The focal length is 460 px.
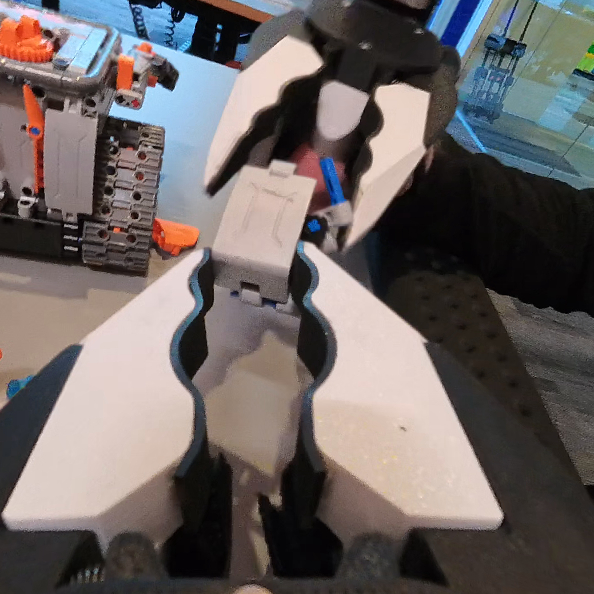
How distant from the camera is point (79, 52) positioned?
8.97 inches

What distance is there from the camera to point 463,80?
4.20 metres

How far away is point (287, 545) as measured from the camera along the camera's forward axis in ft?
0.66

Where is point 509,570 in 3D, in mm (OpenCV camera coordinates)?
(26, 34, 60)

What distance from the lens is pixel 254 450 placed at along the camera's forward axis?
0.755 feet

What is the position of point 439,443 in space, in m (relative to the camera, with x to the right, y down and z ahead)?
(0.022, 0.023, 0.075)

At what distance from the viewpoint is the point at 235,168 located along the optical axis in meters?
0.18

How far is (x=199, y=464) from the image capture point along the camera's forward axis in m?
0.07

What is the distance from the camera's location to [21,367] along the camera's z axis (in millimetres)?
217

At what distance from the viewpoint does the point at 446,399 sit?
8.4cm

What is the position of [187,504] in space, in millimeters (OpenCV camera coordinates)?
(-18, 33, 72)

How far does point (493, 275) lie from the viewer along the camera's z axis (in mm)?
386
